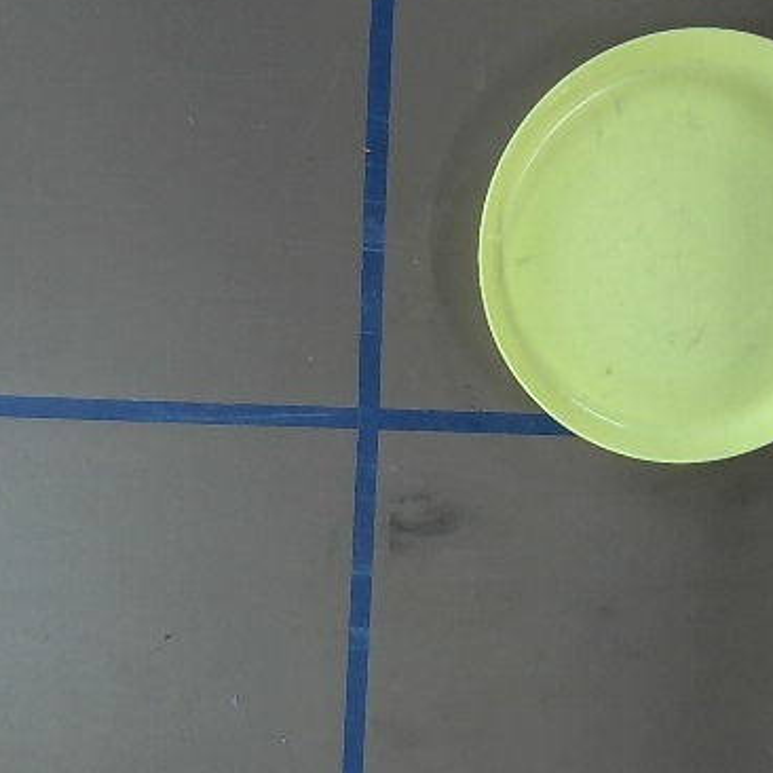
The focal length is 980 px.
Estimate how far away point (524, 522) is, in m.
0.464
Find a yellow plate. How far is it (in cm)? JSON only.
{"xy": [693, 222], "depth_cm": 43.9}
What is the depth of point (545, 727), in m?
0.481
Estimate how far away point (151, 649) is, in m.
0.476
